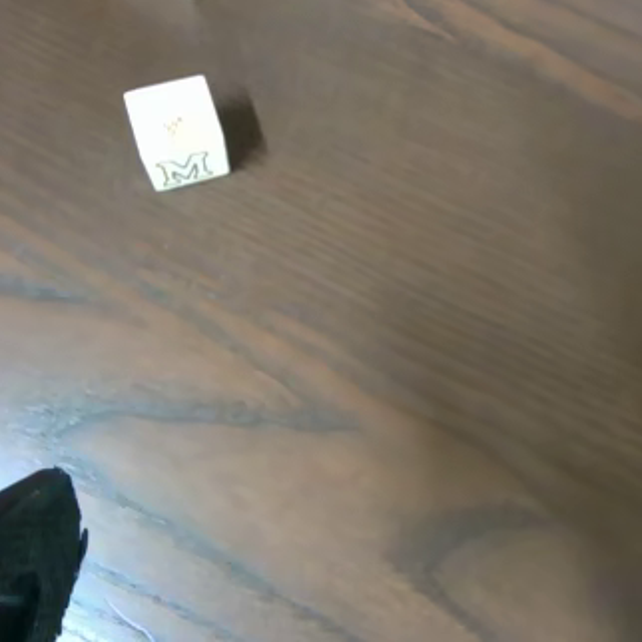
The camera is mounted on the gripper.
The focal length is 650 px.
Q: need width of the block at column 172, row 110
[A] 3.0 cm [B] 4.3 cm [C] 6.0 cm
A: A
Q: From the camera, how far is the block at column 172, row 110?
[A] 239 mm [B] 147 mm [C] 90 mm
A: A
